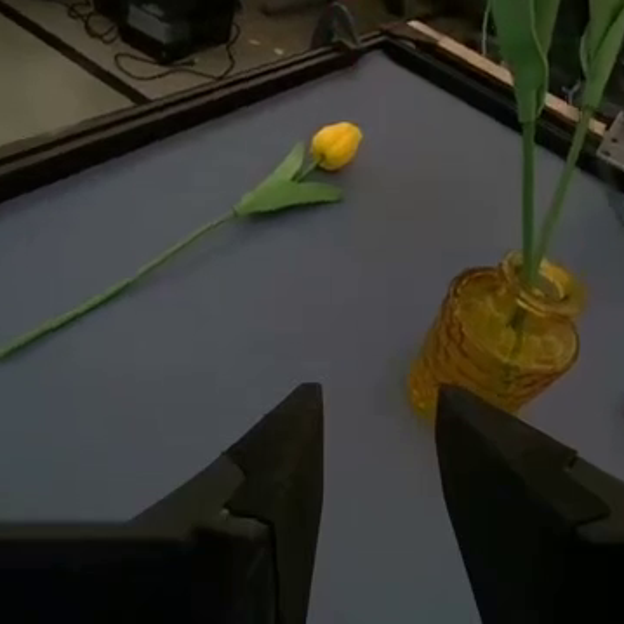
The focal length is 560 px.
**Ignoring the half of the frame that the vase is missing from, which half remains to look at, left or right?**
Right

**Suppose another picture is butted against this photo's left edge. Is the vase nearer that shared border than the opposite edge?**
No

